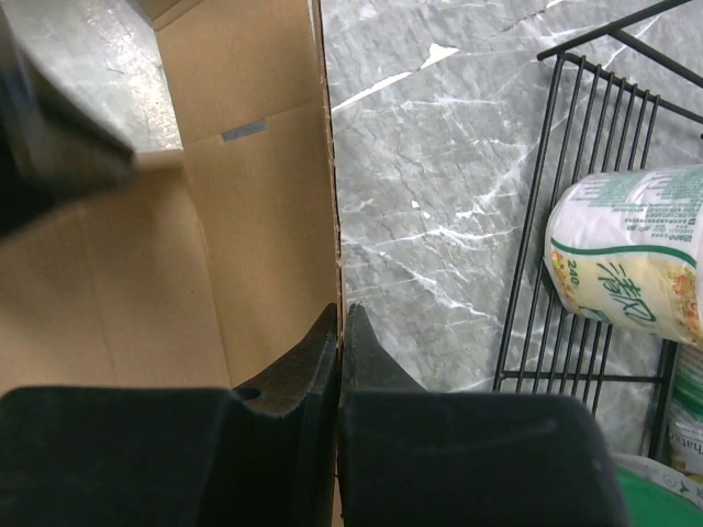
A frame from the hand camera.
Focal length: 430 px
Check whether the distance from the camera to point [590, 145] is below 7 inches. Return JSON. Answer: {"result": false}
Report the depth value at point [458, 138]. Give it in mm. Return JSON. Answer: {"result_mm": 267}
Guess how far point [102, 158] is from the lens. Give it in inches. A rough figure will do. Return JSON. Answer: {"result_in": 6}
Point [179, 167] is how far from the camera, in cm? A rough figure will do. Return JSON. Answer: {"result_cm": 20}
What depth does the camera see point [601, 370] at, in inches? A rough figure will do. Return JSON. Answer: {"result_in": 13}
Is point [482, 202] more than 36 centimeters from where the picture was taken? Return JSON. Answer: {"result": false}
